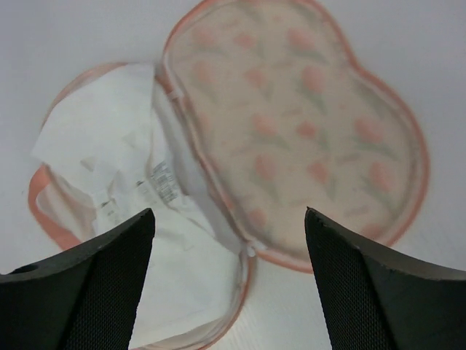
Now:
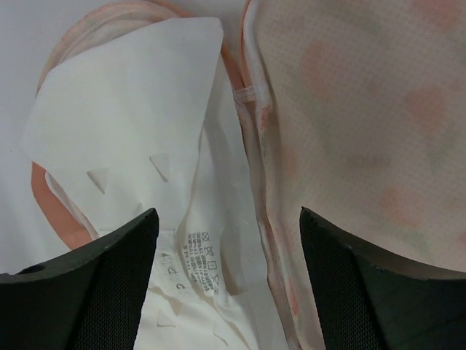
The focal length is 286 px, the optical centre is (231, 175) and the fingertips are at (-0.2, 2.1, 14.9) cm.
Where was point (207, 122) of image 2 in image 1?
[153, 106]
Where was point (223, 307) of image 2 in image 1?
[183, 206]
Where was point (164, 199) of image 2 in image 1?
[134, 156]
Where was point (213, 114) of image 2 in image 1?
[156, 105]
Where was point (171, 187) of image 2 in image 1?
[137, 149]
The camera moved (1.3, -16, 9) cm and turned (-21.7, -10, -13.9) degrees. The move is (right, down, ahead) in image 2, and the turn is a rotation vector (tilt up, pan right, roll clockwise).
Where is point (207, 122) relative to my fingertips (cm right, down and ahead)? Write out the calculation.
Same point in image 1: (153, 106)
Lens distortion: small
With the camera's turn undone = (153, 106) rotated by (21.7, 10, 13.9) degrees = (231, -37)
Shift in y = -37 - 122 = -159 px
Pixels from centre = -37 - 175 = -212 px
Depth = (focal length · move down - pixels from centre · move ahead) / shift = (286 · (-16) - (-212) · 9) / (-159) = (-4576 - (-1908)) / (-159) = -2668 / (-159) = 16.8 cm
Right of the camera = (x - centre x) · depth / focal length = (207 - 231) · 16.8 / 286 = -1.4 cm
Down from the camera = (y - centre y) · depth / focal length = (122 - 175) · 16.8 / 286 = -3.1 cm
Offset = (right, down, depth) - fingertips = (-1.4, -3.1, 16.8) - (-0.2, 2.1, 14.9) = (-1.2, -5.2, 1.9) cm
If I closed now, would that point be between the fingertips? no
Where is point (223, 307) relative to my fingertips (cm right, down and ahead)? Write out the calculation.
Same point in image 1: (183, 206)
Lens distortion: small
With the camera's turn undone = (183, 206) rotated by (21.7, 10, 13.9) degrees = (240, 90)
Shift in y = 90 - 307 = -217 px
Pixels from centre = 90 - 175 = -85 px
Depth = (focal length · move down - pixels from centre · move ahead) / shift = (286 · (-16) - (-85) · 9) / (-217) = (-4576 - (-765)) / (-217) = -3811 / (-217) = 17.6 cm
Right of the camera = (x - centre x) · depth / focal length = (223 - 231) · 17.6 / 286 = -0.5 cm
Down from the camera = (y - centre y) · depth / focal length = (307 - 175) · 17.6 / 286 = 8.1 cm
Offset = (right, down, depth) - fingertips = (-0.5, 8.1, 17.6) - (-0.2, 2.1, 14.9) = (-0.3, 6.0, 2.7) cm
If I closed now, would that point be between the fingertips? no
